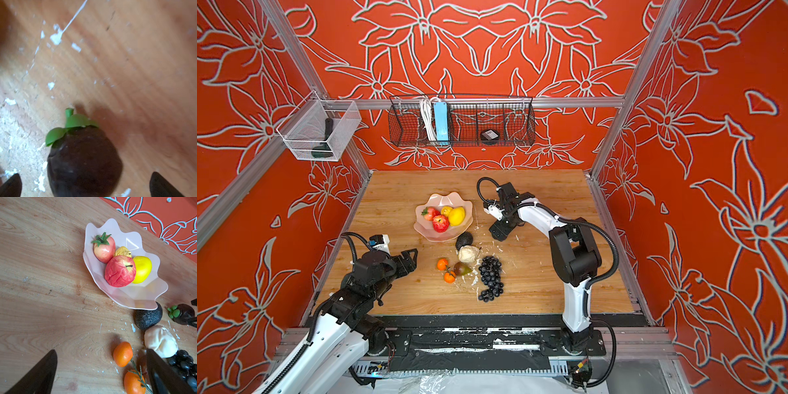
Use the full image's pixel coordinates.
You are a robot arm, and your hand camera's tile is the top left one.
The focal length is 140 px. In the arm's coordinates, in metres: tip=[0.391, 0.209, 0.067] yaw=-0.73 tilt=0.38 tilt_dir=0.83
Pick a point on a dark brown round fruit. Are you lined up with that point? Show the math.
Dark brown round fruit: pixel (84, 187)
Going straight down, the gripper lands at: (87, 180)
Gap right in the image ≈ -0.001 m
Gap up in the image ≈ 0.001 m
Image right, in the arm's axes = (cos(yaw), sin(yaw)) = (cos(-0.73), sin(-0.73)) = (0.745, -0.667)
Image up, in the arm's axes = (-sin(yaw), cos(yaw)) = (0.667, 0.745)
Move = gap right · image right + gap up · image up = -0.001 · (0.745, -0.667) + 0.001 · (0.667, 0.745) = (0.000, 0.001) m
Target = tip + move = (0.391, 0.209) + (0.000, 0.001) = (0.391, 0.210) m
Distance to move = √(0.000² + 0.001²) = 0.001 m
Lined up (within 0.02 m)? 0.001 < 0.02, so yes
